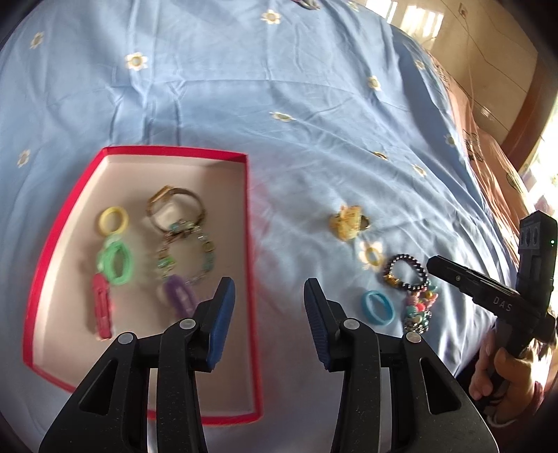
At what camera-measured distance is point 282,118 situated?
1.226 feet

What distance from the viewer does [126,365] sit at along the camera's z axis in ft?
0.163

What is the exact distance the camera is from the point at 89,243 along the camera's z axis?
0.169 meters

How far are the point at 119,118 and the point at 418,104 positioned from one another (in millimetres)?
819

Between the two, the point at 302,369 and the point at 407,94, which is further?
the point at 407,94

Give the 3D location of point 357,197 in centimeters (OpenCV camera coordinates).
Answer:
(12.7, -4.6, 29.0)

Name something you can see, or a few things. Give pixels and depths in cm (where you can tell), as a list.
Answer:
- red clip (102,307): 13.3 cm
- yellow ring (112,220)
- green hair tie (116,261)
- red box (244,223)
- watch (175,208): 22.2 cm
- beaded bracelet (184,258)

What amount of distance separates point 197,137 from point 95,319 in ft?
0.911

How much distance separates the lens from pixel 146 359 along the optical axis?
0.201 ft

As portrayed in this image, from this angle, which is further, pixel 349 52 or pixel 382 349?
pixel 349 52

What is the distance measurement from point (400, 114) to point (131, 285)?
2.398 feet

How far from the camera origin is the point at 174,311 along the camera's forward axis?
0.507 ft

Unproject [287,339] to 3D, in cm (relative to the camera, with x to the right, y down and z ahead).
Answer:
(1.6, 9.3, 16.4)

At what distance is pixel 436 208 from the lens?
1.046 ft

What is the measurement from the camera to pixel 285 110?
1.299ft

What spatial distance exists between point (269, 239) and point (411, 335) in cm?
17.4

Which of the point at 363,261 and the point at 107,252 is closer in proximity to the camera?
the point at 107,252

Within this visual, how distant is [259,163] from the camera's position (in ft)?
0.961
